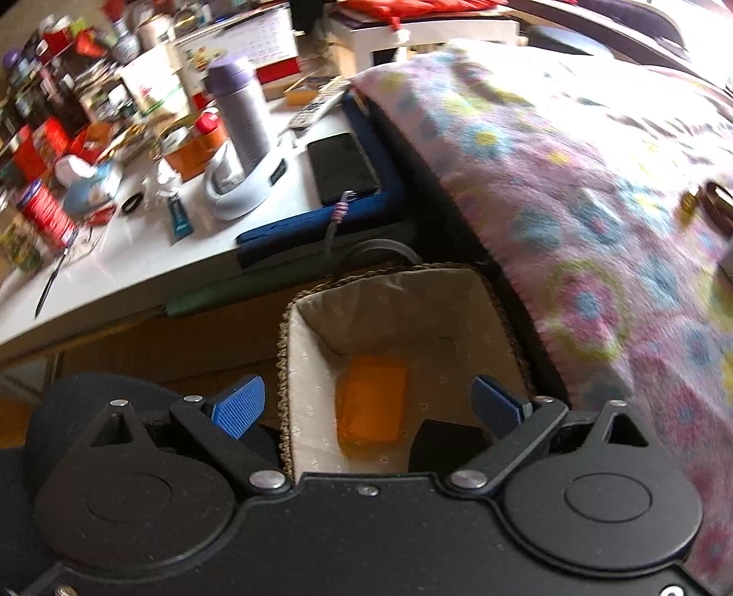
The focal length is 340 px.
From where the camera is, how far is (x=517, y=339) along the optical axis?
0.259 m

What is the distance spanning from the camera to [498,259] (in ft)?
0.909

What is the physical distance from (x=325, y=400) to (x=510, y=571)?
0.944 feet

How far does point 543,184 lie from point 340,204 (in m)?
0.220

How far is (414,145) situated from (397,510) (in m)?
0.414

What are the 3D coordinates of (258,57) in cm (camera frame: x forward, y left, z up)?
(57.7, 24.1, 52.3)

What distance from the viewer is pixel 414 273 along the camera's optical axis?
31.0 centimetres

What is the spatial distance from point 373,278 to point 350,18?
750mm

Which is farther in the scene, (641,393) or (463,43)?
(463,43)

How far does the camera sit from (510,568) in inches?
1.48

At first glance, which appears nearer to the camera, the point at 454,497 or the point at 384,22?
the point at 454,497

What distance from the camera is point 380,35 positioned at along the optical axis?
579mm

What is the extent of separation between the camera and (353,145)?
469mm

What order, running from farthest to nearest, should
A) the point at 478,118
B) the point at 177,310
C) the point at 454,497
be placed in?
the point at 177,310, the point at 478,118, the point at 454,497

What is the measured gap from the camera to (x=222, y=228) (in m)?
0.418

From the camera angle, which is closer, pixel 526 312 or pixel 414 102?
pixel 526 312

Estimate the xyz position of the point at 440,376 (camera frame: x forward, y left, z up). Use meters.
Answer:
(0.340, -0.073, -0.078)

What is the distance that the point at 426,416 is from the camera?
0.320 m

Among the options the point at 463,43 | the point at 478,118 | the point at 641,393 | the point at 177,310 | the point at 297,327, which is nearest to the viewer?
the point at 641,393

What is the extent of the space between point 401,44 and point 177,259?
2.107 feet

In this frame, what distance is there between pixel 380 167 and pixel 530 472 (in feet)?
1.412

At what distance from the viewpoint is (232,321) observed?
663 millimetres

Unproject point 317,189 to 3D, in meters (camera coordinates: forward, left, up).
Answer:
(0.416, 0.067, 0.140)
